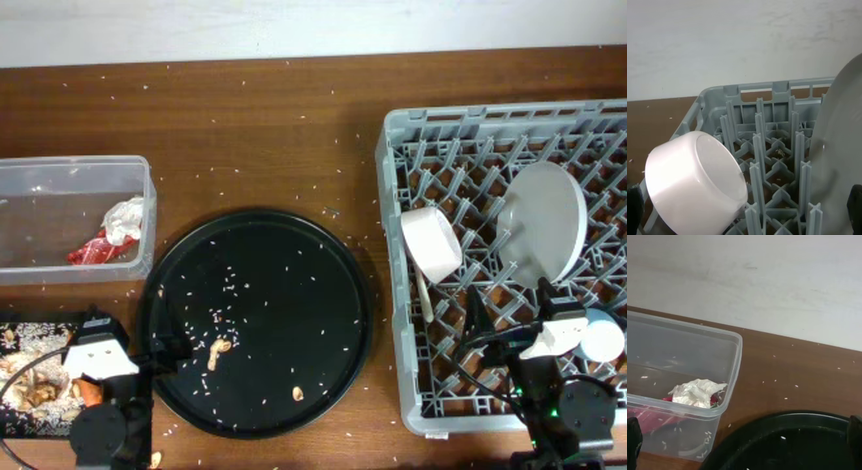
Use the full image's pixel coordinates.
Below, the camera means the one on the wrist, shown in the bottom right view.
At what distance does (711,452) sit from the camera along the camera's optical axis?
25.7cm

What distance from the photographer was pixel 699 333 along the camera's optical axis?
0.35 metres

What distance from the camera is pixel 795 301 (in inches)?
23.24

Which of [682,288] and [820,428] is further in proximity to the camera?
[682,288]

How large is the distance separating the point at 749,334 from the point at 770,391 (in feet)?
0.80

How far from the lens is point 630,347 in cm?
38.3

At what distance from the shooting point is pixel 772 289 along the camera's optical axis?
580mm

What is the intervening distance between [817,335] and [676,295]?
43.1 cm

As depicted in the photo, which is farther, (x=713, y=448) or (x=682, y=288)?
(x=682, y=288)

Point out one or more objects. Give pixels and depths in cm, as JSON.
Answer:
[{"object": "tub", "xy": [634, 359], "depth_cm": 39.5}]

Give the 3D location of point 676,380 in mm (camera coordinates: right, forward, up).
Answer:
(-122, 379, -51)

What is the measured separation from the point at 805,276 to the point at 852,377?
11.15 inches

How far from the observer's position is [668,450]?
0.26 metres

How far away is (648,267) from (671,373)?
35.6 centimetres

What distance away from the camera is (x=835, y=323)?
23.93 inches

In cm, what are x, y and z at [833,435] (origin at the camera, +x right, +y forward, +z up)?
(13.8, 32.5, -12.9)

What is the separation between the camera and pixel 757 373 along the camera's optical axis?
44.3cm

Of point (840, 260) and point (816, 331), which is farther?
point (816, 331)
